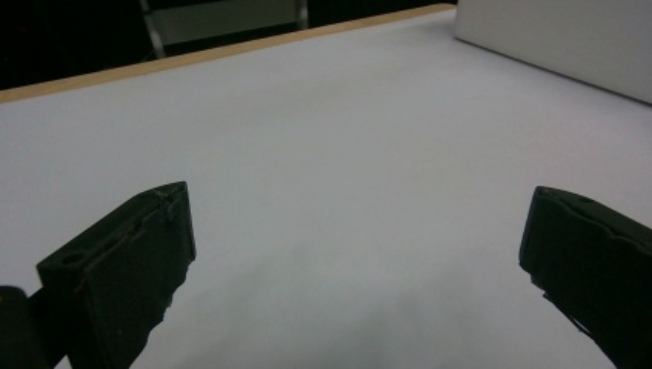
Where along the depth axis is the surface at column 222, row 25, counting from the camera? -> The distance from the camera to the surface at column 222, row 25 is 1.621 meters.
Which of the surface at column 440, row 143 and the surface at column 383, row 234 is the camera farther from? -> When the surface at column 440, row 143 and the surface at column 383, row 234 are compared by camera distance, the farther is the surface at column 440, row 143.
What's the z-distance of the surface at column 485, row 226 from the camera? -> The estimated depth of the surface at column 485, row 226 from the camera is 0.199 meters.
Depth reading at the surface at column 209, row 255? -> In this image, the depth of the surface at column 209, row 255 is roughly 0.182 meters.
